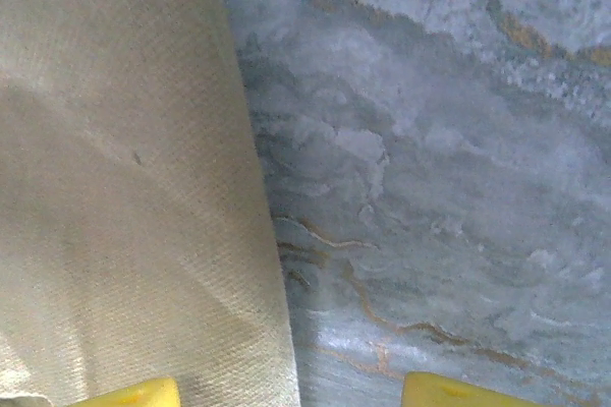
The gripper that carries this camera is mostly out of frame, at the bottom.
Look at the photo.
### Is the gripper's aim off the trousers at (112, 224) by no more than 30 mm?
nope

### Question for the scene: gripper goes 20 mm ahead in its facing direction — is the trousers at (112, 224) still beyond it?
yep

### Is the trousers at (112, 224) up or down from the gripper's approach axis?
up

